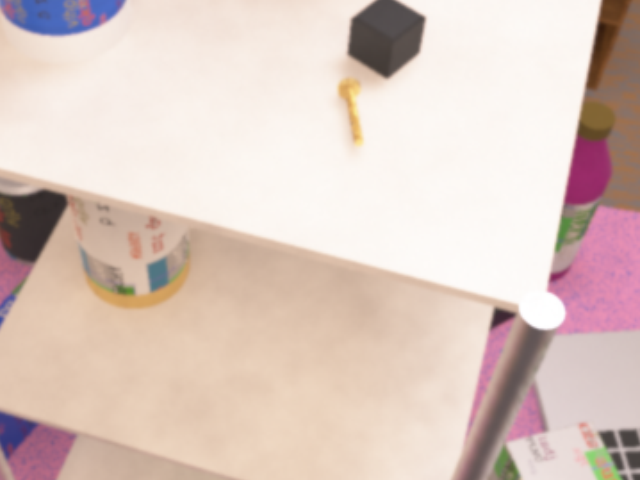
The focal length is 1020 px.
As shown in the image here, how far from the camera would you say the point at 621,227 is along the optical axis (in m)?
0.978

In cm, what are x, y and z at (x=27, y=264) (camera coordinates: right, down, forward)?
(-26.4, 2.2, 90.3)

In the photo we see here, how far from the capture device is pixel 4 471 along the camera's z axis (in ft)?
2.126

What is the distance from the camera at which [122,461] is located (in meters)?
0.795

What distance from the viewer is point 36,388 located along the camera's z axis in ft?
1.905

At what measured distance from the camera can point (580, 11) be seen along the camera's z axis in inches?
18.22

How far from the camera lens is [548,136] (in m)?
0.415

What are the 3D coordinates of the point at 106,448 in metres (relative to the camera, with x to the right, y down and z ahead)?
(-0.171, 0.167, 0.800)

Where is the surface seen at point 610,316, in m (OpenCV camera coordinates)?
(0.258, 0.068, 0.915)

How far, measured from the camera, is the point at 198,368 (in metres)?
0.595

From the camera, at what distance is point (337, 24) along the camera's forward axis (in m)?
0.449

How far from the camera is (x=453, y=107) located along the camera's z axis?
0.422 meters
